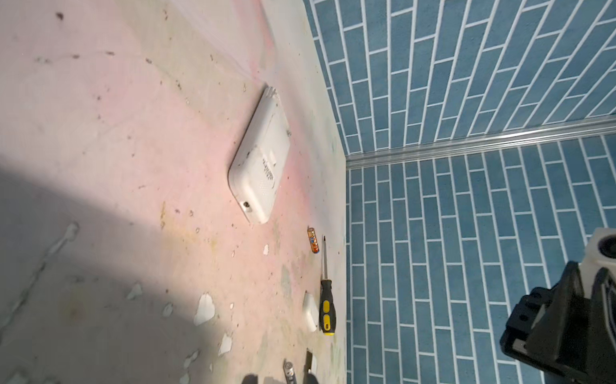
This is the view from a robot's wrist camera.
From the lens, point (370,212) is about 88 cm away.
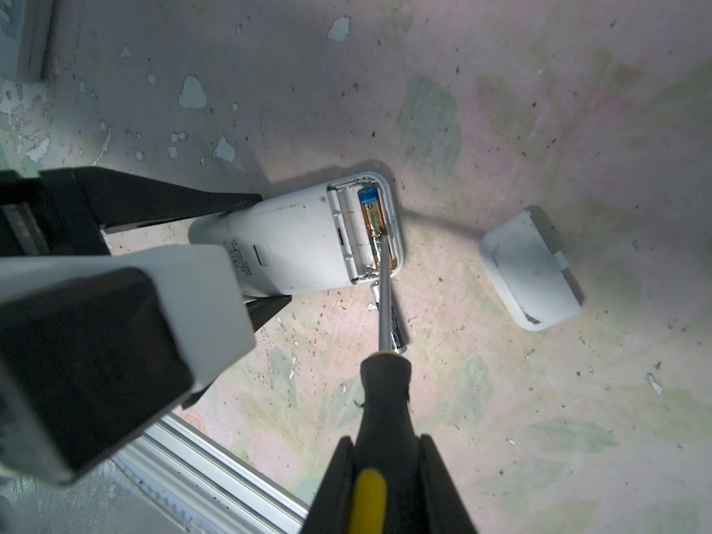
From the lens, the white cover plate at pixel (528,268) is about 14 cm away.
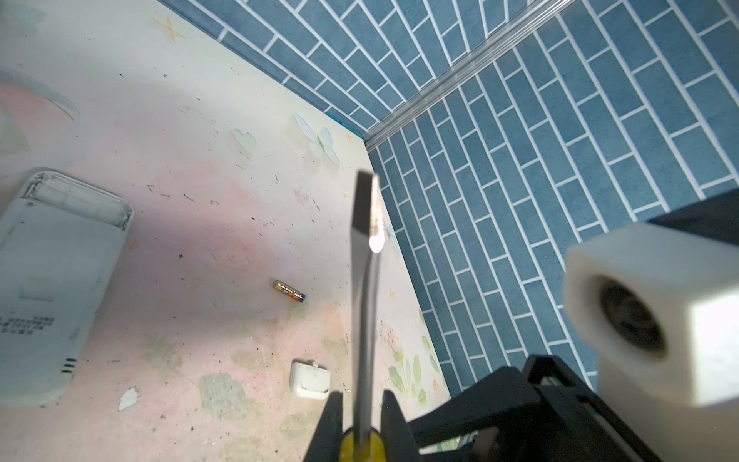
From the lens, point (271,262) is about 31 cm away.
